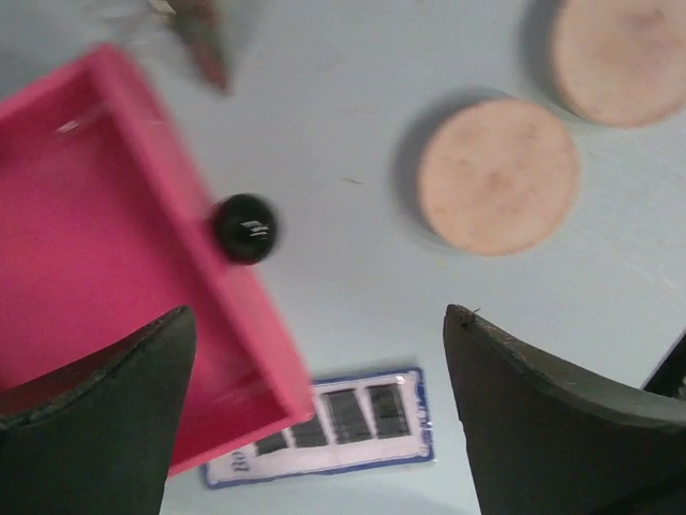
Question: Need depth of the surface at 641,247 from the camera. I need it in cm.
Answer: Around 28.9 cm

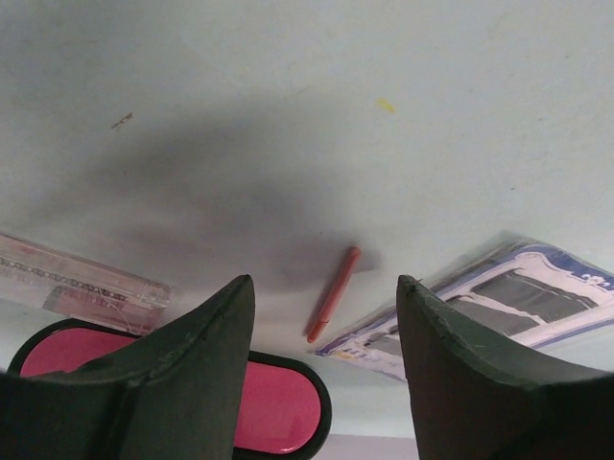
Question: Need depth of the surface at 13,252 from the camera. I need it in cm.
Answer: Around 20.3 cm

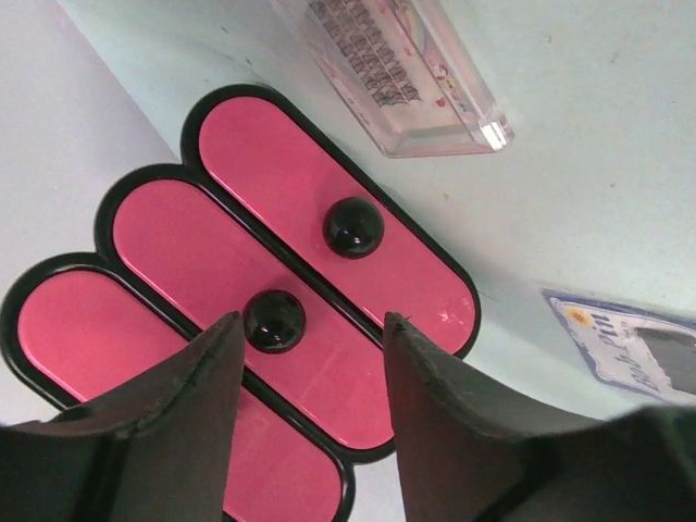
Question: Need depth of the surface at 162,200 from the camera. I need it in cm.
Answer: Around 21.7 cm

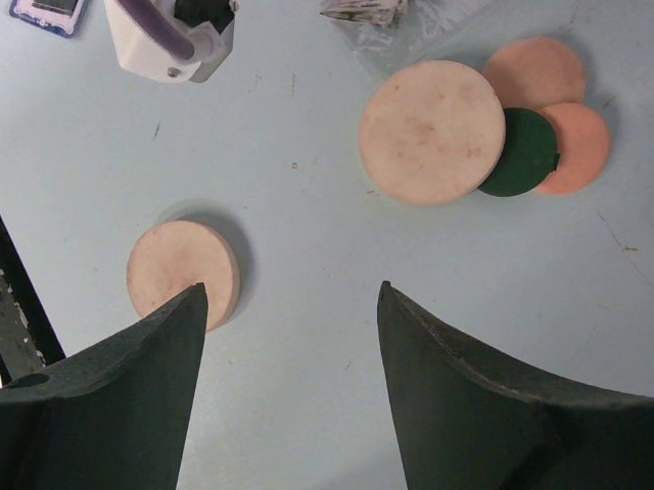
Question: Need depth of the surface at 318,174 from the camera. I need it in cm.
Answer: Around 30.8 cm

